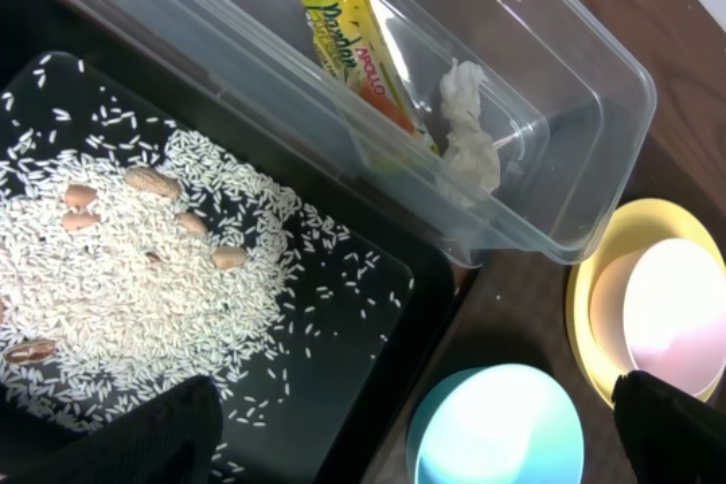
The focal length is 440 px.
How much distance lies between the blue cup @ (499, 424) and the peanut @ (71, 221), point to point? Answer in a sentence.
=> I get 11.6 inches.
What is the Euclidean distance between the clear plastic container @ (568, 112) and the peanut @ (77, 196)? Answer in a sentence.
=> I'd say 12.1 inches.
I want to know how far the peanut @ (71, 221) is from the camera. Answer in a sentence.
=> That's 9.0 inches.
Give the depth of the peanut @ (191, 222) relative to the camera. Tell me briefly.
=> Somewhere near 9.9 inches.
